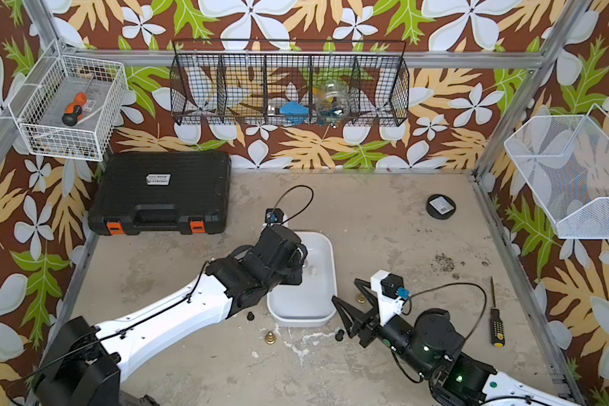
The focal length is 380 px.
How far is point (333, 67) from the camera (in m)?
0.954
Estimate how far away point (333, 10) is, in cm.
87.7
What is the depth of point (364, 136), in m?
1.170
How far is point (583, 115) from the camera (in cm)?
83.7
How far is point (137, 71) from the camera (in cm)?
100.3
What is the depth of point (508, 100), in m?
1.069
